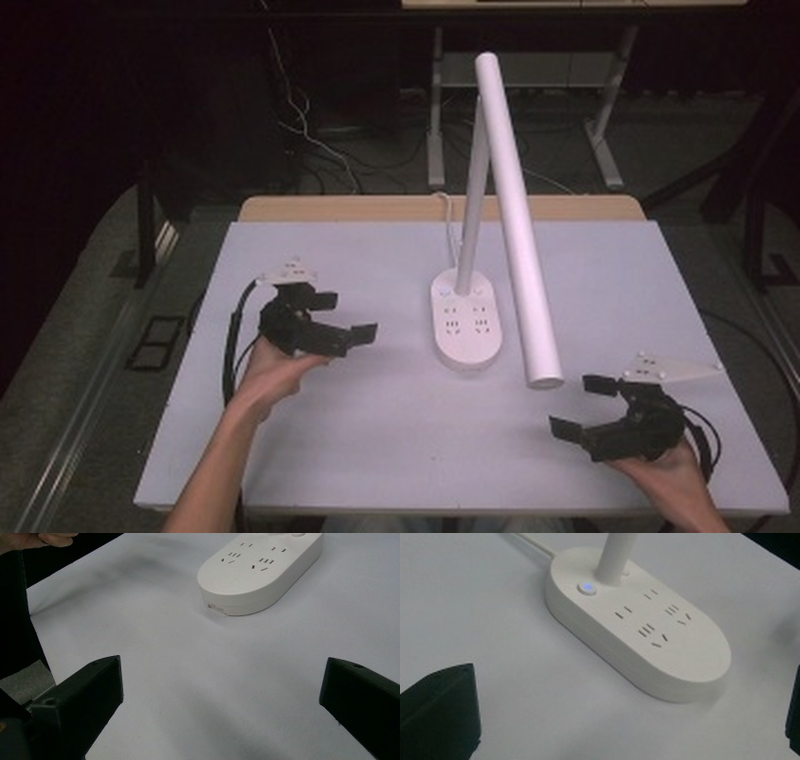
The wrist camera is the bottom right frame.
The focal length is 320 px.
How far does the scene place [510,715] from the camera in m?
0.209

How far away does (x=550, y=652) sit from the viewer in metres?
0.252

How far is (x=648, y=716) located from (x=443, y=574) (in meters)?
0.210

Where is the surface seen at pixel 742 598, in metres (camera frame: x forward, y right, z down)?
(0.399, 0.179, -0.061)

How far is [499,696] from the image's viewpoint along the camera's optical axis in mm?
215

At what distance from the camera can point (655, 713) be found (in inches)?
9.55

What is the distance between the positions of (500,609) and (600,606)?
8.4 cm

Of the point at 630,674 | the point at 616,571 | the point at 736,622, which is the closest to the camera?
the point at 630,674

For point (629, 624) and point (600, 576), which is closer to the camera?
point (629, 624)

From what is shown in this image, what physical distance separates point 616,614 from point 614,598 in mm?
20

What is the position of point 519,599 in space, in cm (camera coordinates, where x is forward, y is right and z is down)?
(28.2, -7.1, -4.1)

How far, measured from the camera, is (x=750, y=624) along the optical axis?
36.6 centimetres

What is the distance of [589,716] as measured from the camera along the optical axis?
225mm

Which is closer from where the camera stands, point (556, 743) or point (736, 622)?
point (556, 743)

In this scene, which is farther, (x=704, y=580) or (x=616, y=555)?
(x=704, y=580)

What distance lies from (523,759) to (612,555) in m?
0.168

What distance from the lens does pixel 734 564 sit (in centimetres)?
45.7

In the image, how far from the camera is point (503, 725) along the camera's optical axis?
0.665 ft

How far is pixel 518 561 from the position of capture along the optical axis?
0.317 m

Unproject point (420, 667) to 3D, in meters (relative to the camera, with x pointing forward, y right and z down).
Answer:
(0.213, -0.120, 0.014)

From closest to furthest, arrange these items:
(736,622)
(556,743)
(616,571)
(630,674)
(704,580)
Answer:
(556,743), (630,674), (616,571), (736,622), (704,580)

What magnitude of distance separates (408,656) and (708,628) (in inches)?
9.33

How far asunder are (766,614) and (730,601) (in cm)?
5.1
